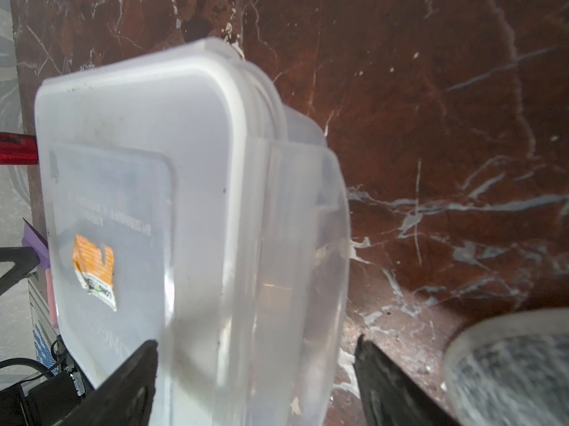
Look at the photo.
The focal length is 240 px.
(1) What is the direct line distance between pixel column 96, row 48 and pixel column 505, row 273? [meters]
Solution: It comes to 0.361 m.
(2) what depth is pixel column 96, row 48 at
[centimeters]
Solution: Estimated at 23.1 cm.
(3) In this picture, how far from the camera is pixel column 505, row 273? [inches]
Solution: Close to 4.2 in.
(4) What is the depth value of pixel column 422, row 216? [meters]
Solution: The depth is 0.116 m.
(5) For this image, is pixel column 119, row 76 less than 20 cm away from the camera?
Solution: Yes
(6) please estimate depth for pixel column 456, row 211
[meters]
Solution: 0.111 m or so.
